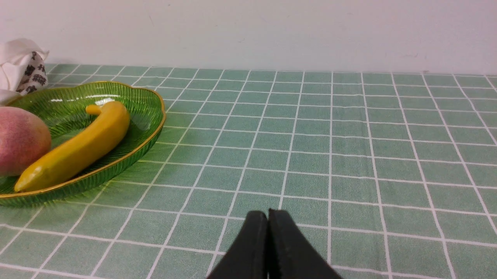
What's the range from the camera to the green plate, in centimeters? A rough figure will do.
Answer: The green plate sits 49 centimetres from the camera.
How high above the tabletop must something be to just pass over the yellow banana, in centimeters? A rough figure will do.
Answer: The top of the yellow banana is 4 centimetres above the tabletop.
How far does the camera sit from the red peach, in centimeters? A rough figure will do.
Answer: The camera depth at the red peach is 36 centimetres.
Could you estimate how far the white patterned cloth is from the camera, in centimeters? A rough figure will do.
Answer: The depth of the white patterned cloth is 51 centimetres.
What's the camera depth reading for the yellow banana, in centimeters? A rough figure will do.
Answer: From the viewpoint of this photo, the yellow banana is 41 centimetres away.
